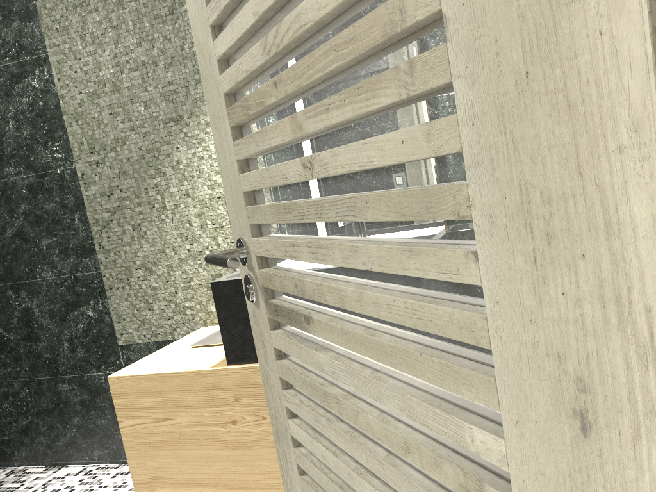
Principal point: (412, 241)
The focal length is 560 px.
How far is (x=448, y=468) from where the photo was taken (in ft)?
2.20

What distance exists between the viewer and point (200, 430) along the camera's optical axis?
2.14 metres

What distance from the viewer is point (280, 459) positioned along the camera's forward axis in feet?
4.30

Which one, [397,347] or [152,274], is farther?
[152,274]

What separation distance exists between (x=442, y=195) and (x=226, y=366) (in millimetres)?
1756

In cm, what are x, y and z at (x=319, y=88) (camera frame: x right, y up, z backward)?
(-13, 22, -80)

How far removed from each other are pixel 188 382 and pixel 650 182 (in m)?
2.10

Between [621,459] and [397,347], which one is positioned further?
[397,347]

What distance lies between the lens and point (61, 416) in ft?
10.3

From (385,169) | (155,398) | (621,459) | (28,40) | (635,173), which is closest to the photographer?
(635,173)

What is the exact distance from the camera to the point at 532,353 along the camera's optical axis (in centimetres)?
50

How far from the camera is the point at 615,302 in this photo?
42cm

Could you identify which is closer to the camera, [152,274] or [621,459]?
[621,459]

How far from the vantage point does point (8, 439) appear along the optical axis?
3.25m

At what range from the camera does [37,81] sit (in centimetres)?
282

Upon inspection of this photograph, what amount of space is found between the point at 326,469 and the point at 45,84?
2.69 m

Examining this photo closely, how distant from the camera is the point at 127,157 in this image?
109 inches

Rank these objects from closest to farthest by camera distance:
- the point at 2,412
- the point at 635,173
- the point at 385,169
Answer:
the point at 635,173 → the point at 385,169 → the point at 2,412

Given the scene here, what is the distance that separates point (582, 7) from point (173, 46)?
265 centimetres

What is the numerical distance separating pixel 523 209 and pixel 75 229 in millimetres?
3052

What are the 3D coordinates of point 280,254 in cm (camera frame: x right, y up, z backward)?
(-24, -2, -102)

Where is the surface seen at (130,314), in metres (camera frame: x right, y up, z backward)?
(-1.46, -0.38, -2.91)

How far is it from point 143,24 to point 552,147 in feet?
9.04
